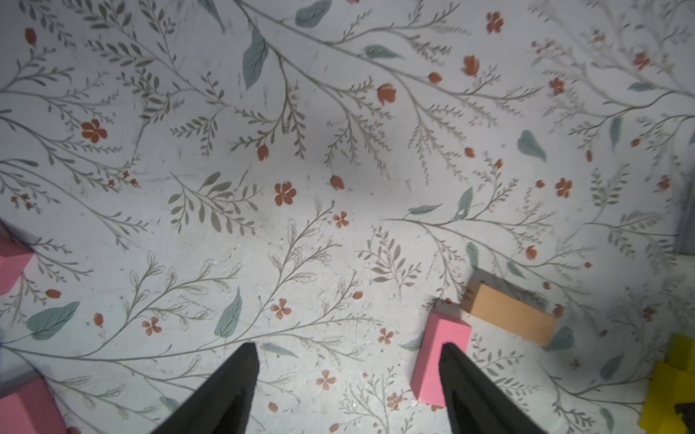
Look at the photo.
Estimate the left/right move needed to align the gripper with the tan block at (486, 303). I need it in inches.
4.2 in to the right
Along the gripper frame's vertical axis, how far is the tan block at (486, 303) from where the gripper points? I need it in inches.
2.0 in down
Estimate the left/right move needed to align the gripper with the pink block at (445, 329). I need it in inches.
2.9 in to the right
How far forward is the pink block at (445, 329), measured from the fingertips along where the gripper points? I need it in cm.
About 6.3 cm
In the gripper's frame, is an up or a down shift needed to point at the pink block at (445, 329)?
Down
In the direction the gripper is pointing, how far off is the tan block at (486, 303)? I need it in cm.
About 7.5 cm
